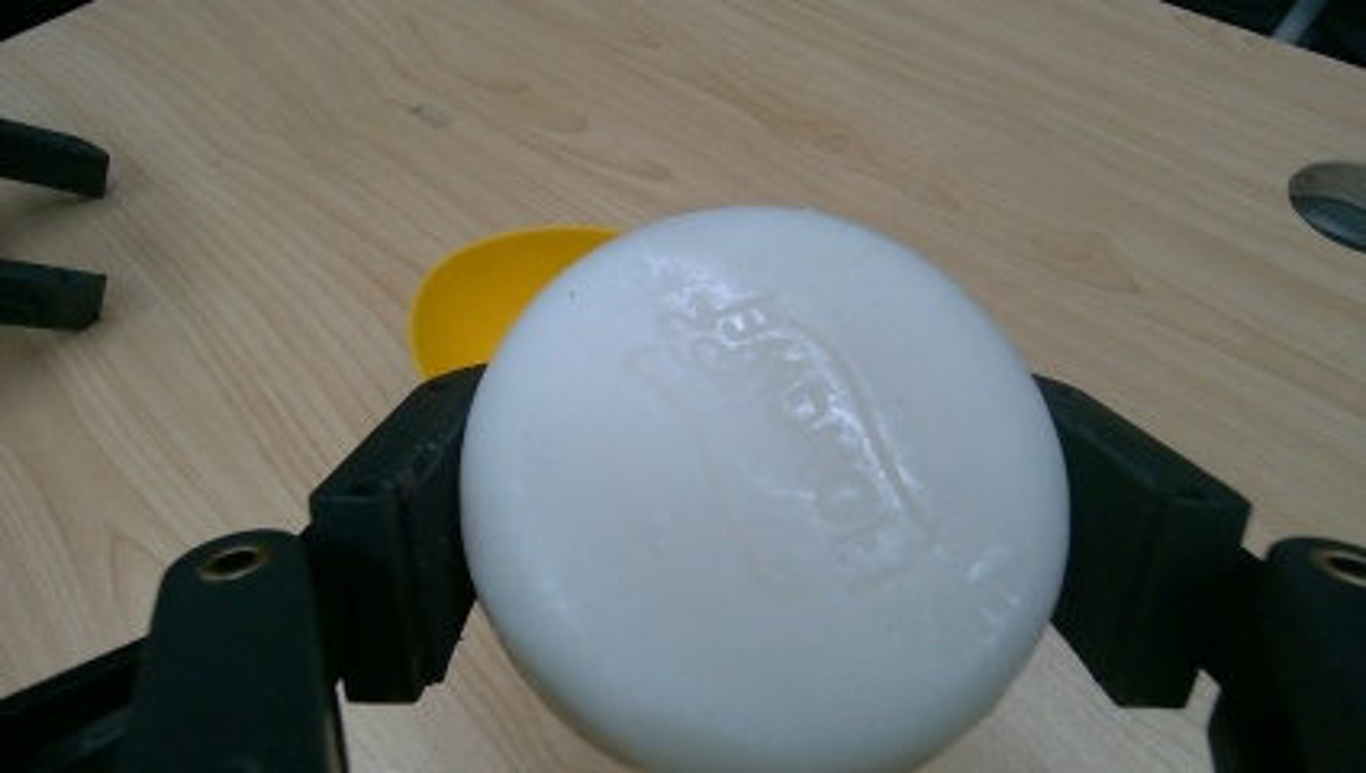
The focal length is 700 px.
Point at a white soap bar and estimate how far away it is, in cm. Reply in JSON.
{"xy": [765, 475], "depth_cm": 6.9}
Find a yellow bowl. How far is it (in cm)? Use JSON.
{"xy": [481, 285], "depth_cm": 19.2}
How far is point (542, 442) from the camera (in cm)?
7.2
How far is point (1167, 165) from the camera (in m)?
0.27
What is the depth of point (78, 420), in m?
0.23
